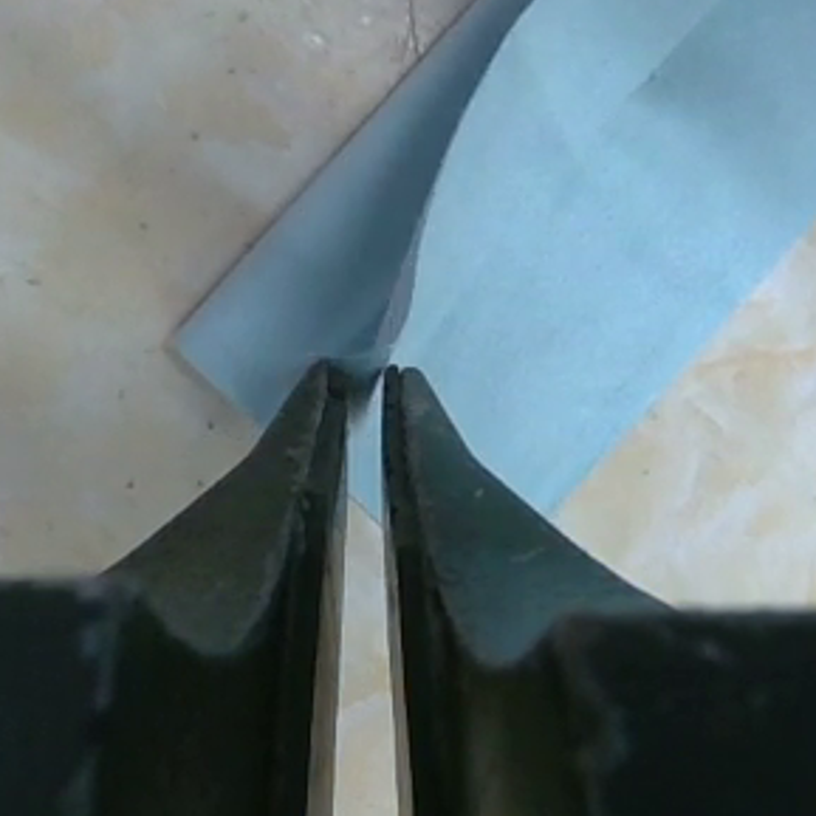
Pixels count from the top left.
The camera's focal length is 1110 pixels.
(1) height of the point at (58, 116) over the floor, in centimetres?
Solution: 0.0
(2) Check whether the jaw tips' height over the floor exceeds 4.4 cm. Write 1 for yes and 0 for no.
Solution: 0
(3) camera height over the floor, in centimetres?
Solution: 17.6
